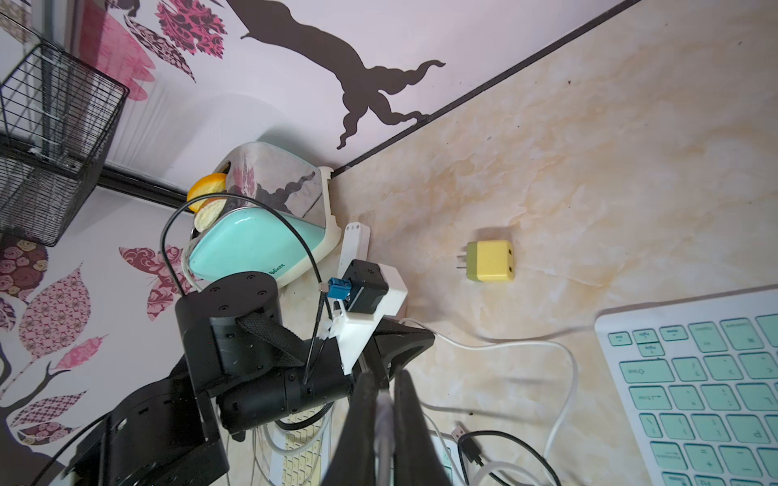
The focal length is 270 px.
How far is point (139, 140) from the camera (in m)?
0.563
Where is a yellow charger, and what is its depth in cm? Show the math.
Pixel: (490, 255)
Edge pixels: (465, 261), (513, 260)
Apparent size = √((513 - 465)² + (261 - 260)²) = 48 px
Real size ≈ 5.1 cm
Depth = focal length · real size / apparent size = 270 · 5.1 / 48 = 28.7 cm
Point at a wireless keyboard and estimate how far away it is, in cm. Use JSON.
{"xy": [690, 355], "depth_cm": 20.8}
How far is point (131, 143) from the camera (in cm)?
57.0
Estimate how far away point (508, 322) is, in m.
0.298
